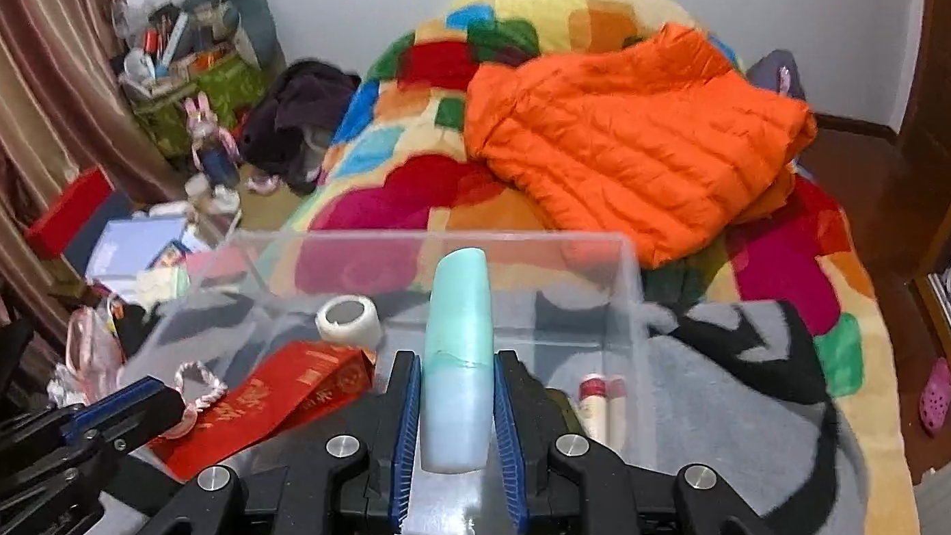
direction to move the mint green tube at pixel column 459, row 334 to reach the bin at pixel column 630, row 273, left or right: right
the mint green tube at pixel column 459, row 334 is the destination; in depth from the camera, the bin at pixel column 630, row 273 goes closer
